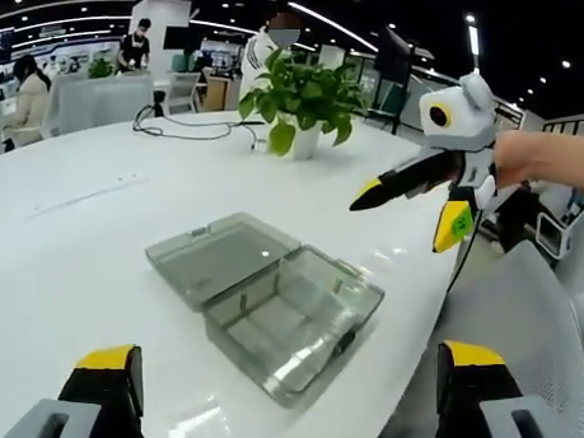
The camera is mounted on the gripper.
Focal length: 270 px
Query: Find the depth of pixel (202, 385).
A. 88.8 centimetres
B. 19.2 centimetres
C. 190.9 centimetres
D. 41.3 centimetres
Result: B.
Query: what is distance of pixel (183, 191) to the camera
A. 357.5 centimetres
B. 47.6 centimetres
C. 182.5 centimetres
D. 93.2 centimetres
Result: B.
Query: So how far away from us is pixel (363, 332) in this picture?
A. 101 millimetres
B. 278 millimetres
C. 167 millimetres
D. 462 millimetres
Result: B.
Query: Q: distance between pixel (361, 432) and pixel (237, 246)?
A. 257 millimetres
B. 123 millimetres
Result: A.
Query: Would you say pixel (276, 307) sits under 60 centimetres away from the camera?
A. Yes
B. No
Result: A.
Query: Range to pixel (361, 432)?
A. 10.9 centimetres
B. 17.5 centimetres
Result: B.
